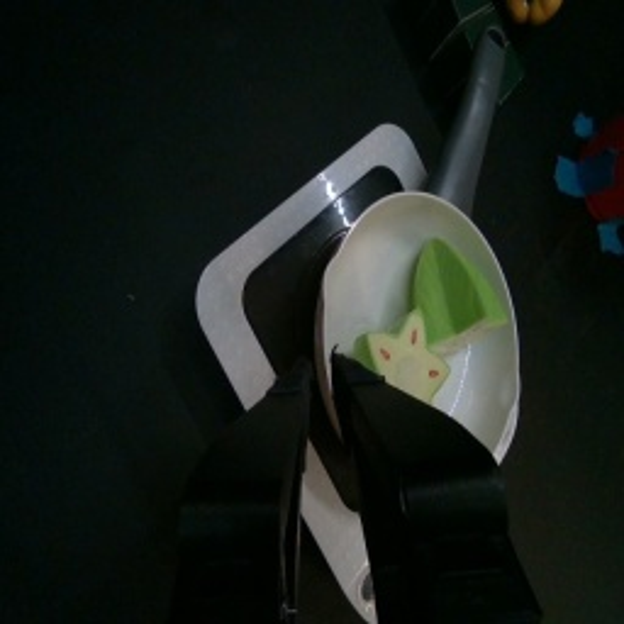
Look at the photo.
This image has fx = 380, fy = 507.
The distance between the lens and the surface at (459, 496) is 2.8 inches.
The distance of the surface at (415, 547) from the surface at (486, 530) is about 0.5 inches.
The camera sees the surface at (196, 520) at a depth of 2.8 inches.
The depth of the surface at (486, 530) is 2.8 inches.
